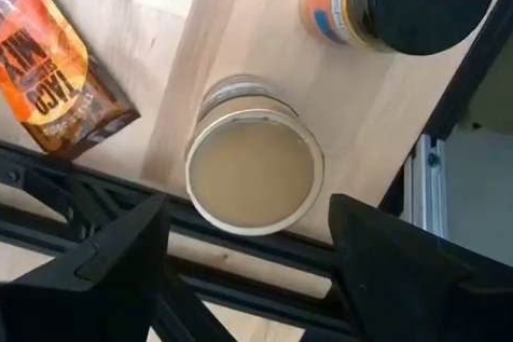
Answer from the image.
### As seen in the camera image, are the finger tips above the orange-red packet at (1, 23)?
No.

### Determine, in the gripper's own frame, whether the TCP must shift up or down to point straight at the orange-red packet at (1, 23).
Up.

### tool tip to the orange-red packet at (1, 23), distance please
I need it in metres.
Around 0.208 meters.

